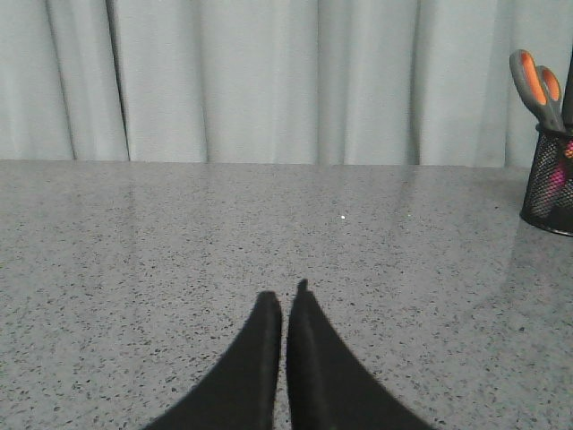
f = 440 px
Prompt: The spot at pixel [527, 242] closer than 20 cm to the lens? True or false?
Response: False

Prompt: The spot at pixel [285, 36] closer than 70 cm to the lens? True or false?
Response: True

Prompt: The scissors seen at [537, 81] closer than 31 cm to the lens? True or false?
Response: False

Prompt: The spot at pixel [151, 118] closer than 30 cm to the lens? True or false?
Response: False

Prompt: The spot at pixel [252, 35] closer than 90 cm to the lens? True or false?
Response: True

